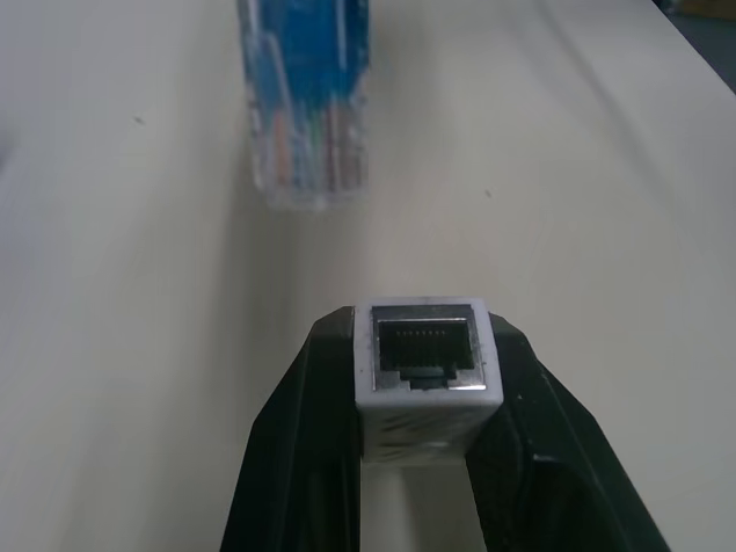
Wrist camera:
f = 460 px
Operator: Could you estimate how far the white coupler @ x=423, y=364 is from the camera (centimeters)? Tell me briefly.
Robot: 7 cm from the camera.
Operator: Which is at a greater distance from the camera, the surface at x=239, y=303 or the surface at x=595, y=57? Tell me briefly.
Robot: The surface at x=595, y=57 is more distant.
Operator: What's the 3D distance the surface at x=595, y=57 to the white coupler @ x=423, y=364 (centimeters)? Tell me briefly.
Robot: Best guess: 21 cm.
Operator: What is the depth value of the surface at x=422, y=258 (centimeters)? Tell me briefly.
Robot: I'd estimate 14 cm.
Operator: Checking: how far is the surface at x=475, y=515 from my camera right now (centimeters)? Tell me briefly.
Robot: Looks like 9 cm.
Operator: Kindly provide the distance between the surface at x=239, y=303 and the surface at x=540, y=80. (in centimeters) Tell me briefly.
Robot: Approximately 17 cm.
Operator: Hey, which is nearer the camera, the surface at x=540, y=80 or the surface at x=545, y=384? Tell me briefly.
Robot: The surface at x=545, y=384 is closest.
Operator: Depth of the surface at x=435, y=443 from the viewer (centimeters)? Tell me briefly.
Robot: Around 8 cm.
